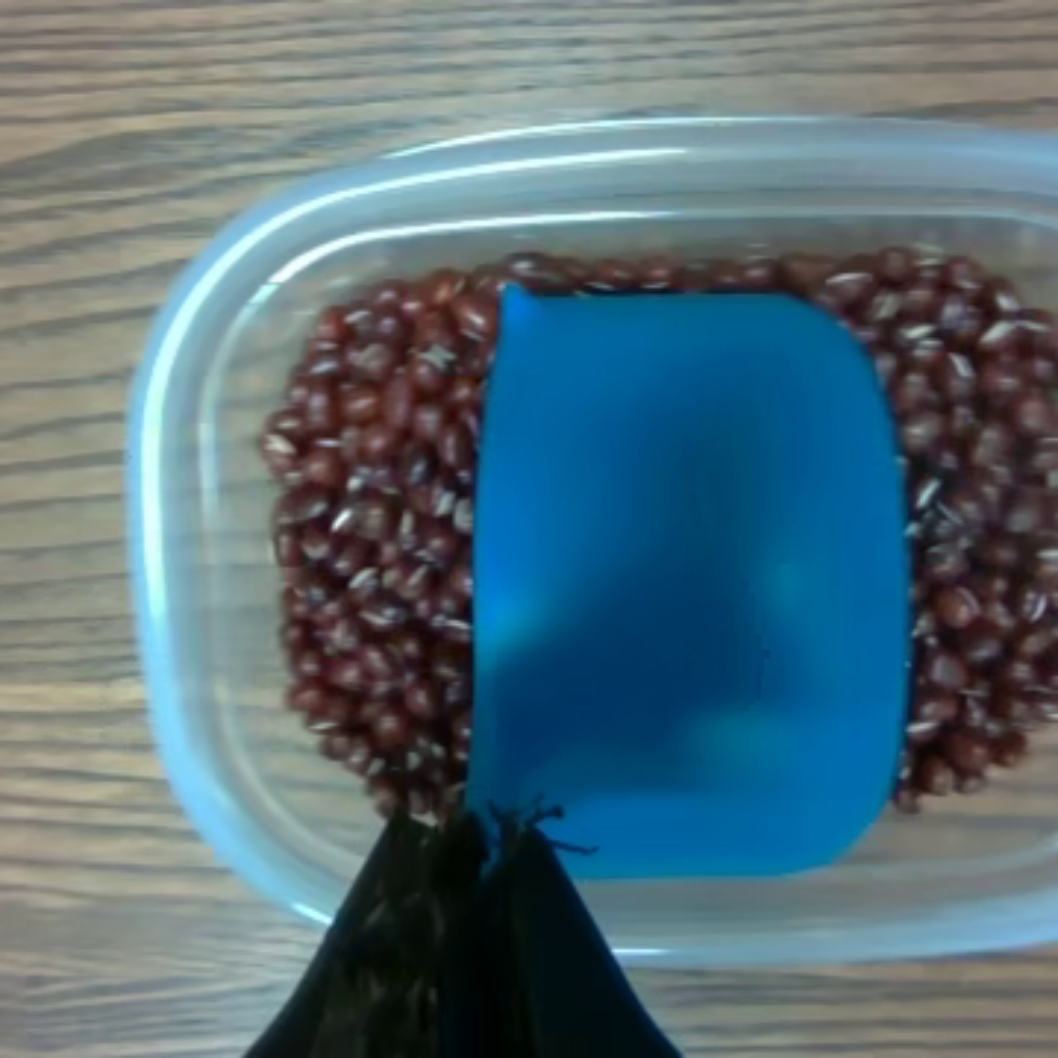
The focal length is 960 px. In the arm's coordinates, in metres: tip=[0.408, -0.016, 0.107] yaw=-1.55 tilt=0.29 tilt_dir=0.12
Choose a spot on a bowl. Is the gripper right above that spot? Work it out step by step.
Bowl: at (1035, 856)
Where the gripper would land: (506, 611)
Error right in the image ≈ 0.116 m
Error up in the image ≈ -0.053 m
Image right, in the arm's axes = (cos(yaw), sin(yaw)) = (cos(-1.55), sin(-1.55)) = (0.021, -1.000)
Image up, in the arm's axes = (-sin(yaw), cos(yaw)) = (1.000, 0.021)
Move = error right × image right + error up × image up = 0.116 × (0.021, -1.000) + (-0.053) × (1.000, 0.021) = (-0.051, -0.117) m
Target = tip + move = (0.408, -0.016) + (-0.051, -0.117) = (0.357, -0.133) m
Length of the move = √((-0.051)² + (-0.117)²) = 0.128 m
Lined up (within 0.02 m)? 0.128 ≥ 0.02, so no
